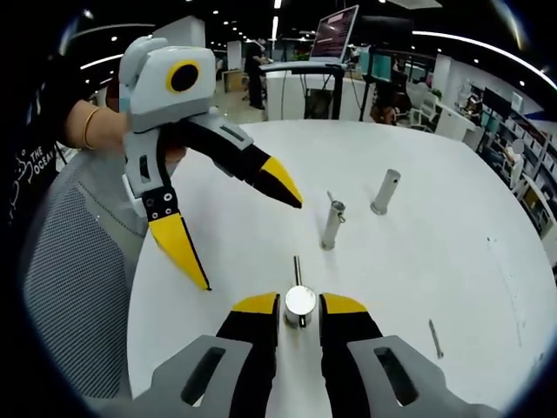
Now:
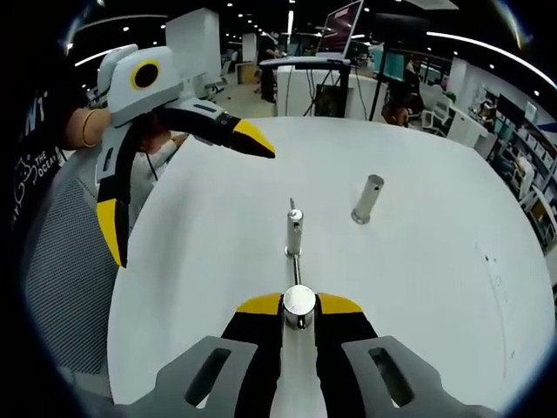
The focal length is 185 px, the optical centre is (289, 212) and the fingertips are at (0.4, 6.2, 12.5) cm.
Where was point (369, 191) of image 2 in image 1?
[388, 184]
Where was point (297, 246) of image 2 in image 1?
[334, 236]
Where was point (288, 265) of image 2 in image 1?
[325, 257]
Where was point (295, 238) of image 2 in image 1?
[335, 228]
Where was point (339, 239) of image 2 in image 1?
[364, 230]
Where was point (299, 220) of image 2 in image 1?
[342, 210]
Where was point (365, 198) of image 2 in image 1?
[384, 190]
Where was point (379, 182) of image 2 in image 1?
[397, 175]
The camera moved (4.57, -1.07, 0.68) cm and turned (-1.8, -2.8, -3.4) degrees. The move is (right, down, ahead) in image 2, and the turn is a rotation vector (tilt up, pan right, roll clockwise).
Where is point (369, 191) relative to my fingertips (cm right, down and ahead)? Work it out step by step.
Match in image 1: (388, 184)
Lens distortion: too large to triangulate
Depth by eye ≈ 19.3 cm
Right of the camera ≈ 8.9 cm
Down from the camera ≈ -2.4 cm
From the fingertips = (right, down, depth) − fingertips = (8.9, -2.4, 19.3) − (0.4, 6.2, 12.5) = (8.5, -8.6, 6.8) cm
Would closing now pinch that exact spot? no
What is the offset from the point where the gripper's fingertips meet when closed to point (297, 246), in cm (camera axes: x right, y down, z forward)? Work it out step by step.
Match in image 1: (334, 236)
Lens distortion: small
Without the rotation = (334, 236) rotated by (1.8, 2.8, 3.4) degrees = (342, 233)
Disparity in x = 342 − 297 = 45 px
Pixels from centre = 342 − 289 = 53 px
Depth = (focal length × move right − pixels from centre × move ahead) / disparity = (185 × 4.57 − 53 × 0.68) / 45 = (845.45 − 36.04) / 45 = 809.41 / 45 = 18.0 cm
Right of the camera = (x − centre x) × depth / focal length = (297 − 289) × 18.0 / 185 = 0.8 cm
Down from the camera = (y − centre y) × depth / focal length = (246 − 212) × 18.0 / 185 = 3.3 cm
From the fingertips = (right, down, depth) − fingertips = (0.8, 3.3, 18.0) − (0.4, 6.2, 12.5) = (0.4, -2.9, 5.5) cm
Would closing now pinch that exact spot? no
